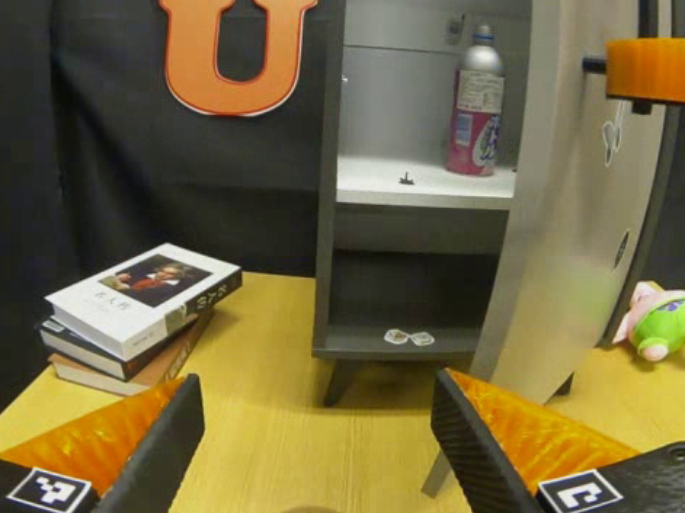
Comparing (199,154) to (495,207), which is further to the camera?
(199,154)

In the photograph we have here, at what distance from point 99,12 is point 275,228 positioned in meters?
0.61

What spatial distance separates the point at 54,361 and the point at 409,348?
0.47 meters

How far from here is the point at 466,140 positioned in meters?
0.49

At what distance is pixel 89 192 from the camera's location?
0.87 meters

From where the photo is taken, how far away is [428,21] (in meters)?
0.58

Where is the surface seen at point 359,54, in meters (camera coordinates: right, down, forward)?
(0.027, -0.325, 0.605)

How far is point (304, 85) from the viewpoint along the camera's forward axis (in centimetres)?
78.8

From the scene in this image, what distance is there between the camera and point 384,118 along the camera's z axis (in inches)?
25.53

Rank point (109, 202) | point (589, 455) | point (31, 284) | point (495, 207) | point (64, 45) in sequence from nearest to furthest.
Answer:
point (589, 455) → point (495, 207) → point (64, 45) → point (31, 284) → point (109, 202)

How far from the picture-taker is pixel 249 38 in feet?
2.47

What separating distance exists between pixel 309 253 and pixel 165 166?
1.134 ft

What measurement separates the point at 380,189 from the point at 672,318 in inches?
21.14

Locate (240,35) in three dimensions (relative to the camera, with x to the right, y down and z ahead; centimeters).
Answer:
(-18.9, -45.6, 75.0)

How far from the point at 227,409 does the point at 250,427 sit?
4.7 cm

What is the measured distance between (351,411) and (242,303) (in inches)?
12.86

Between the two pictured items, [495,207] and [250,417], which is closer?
[495,207]

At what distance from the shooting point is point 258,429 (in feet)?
1.75

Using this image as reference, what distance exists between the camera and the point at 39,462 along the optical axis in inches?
3.47

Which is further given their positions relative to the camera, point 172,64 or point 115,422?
point 172,64

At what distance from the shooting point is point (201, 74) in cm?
77.7

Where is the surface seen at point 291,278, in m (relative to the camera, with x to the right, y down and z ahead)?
(-0.099, 0.050, 0.914)

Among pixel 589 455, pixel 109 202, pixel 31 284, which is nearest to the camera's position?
pixel 589 455
